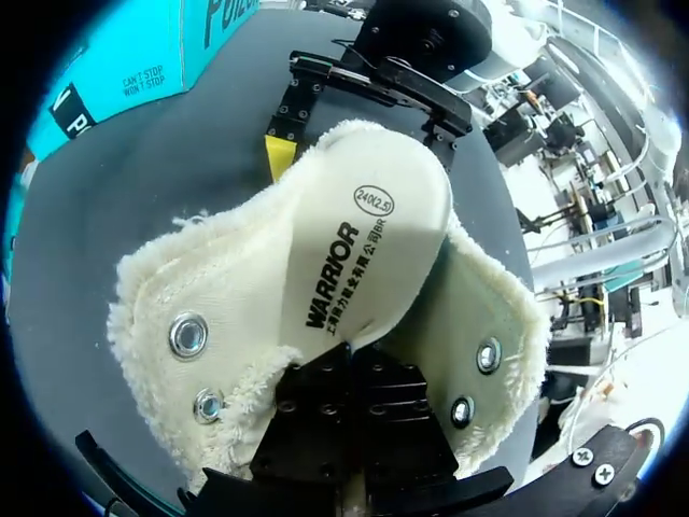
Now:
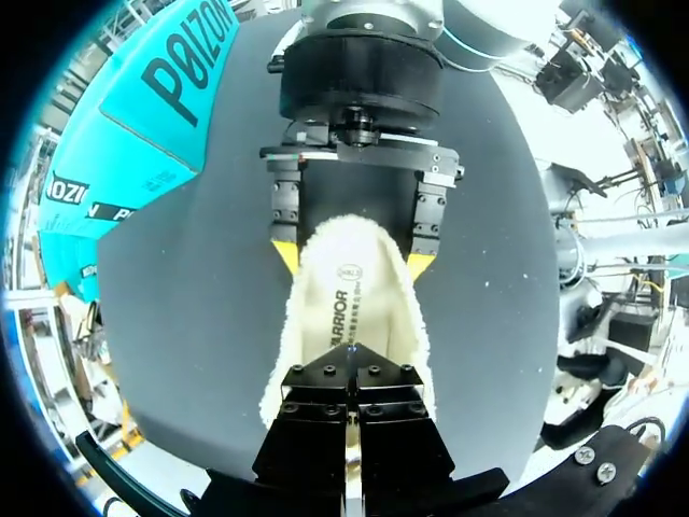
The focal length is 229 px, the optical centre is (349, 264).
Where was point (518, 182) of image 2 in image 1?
[502, 173]
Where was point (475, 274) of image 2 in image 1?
[484, 238]
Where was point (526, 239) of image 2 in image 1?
[515, 220]
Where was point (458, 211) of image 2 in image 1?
[462, 178]
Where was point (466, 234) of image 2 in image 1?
[471, 199]
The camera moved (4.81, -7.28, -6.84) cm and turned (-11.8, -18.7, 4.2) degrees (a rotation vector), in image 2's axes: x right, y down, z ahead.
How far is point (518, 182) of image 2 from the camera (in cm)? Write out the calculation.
In image 1: (502, 173)
Lens distortion: too large to triangulate
Depth by eye ~ 19.0 cm
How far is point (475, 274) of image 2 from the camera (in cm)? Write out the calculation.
In image 1: (484, 238)
Lens distortion: too large to triangulate
Depth by eye ~ 18.8 cm
